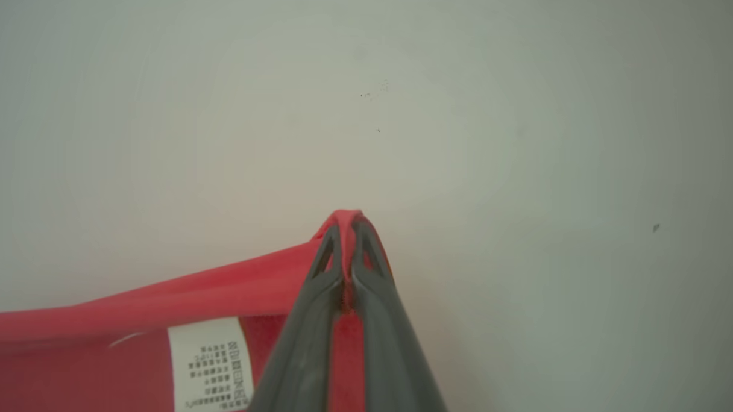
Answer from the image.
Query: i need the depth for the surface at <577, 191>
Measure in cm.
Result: 21.5 cm.
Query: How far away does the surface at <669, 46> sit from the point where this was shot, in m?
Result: 0.196 m.
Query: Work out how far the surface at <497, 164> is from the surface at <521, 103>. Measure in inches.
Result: 1.7 in.
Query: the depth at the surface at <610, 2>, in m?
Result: 0.197 m.
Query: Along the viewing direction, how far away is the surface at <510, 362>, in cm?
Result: 20.5 cm.
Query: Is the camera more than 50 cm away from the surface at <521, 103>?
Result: No.
